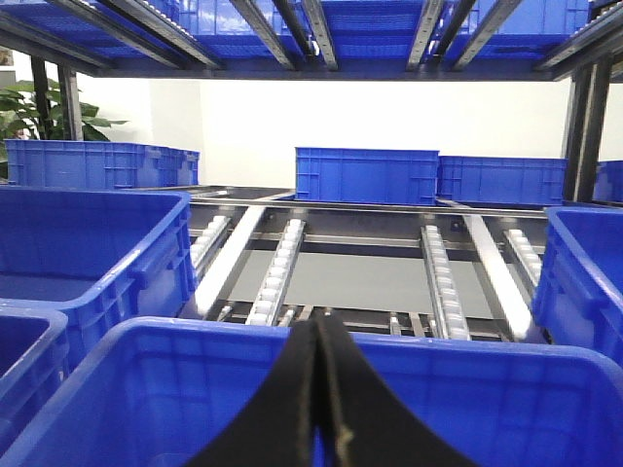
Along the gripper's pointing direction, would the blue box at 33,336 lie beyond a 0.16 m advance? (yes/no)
Yes
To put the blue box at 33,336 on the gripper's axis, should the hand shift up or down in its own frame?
Down
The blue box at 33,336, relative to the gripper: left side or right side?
left
